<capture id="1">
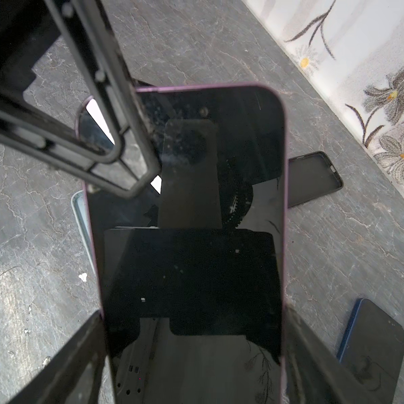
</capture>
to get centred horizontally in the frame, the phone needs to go left.
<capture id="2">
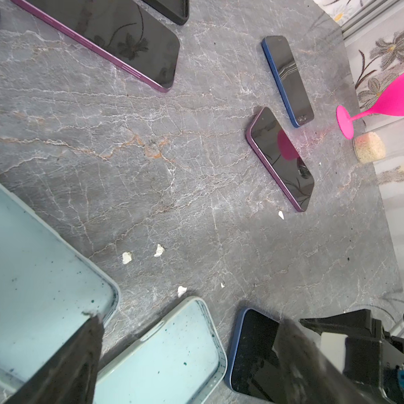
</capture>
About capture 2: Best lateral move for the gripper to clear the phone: left.
